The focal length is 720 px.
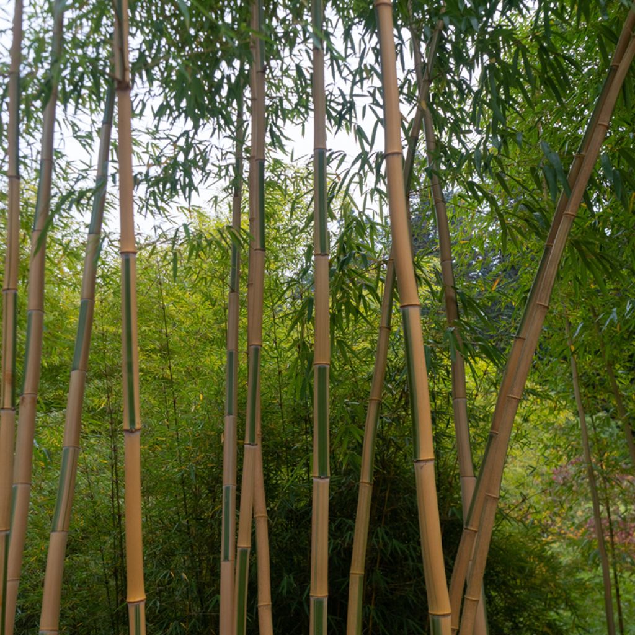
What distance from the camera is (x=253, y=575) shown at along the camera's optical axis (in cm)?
366

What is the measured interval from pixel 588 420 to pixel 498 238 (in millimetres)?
2493

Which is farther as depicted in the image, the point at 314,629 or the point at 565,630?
the point at 565,630

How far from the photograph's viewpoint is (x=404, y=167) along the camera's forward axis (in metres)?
2.46

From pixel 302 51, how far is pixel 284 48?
0.07 meters

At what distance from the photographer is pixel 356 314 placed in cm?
290

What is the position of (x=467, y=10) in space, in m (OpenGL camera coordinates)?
(0.48, 0.99, -2.30)

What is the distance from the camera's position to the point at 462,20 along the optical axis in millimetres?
2283

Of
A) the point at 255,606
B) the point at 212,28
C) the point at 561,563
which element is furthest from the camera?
the point at 561,563

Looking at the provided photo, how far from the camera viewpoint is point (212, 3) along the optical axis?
7.61 ft

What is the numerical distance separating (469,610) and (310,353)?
50.8 inches

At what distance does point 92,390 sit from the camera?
4.11 m

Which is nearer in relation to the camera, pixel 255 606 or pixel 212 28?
pixel 212 28

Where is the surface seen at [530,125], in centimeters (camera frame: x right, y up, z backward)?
(109, 98, -365)

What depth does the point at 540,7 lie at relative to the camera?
7.97 feet

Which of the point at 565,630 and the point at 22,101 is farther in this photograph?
the point at 565,630

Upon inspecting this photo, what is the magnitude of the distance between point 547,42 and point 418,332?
1421mm

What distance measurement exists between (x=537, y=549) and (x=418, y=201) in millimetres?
2188

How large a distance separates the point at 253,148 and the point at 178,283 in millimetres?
2481

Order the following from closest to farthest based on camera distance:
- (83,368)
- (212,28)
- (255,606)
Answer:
1. (83,368)
2. (212,28)
3. (255,606)

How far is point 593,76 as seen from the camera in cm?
323

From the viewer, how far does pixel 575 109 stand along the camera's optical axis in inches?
134

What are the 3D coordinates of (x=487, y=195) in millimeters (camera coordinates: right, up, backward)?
(619, 445, -2613)
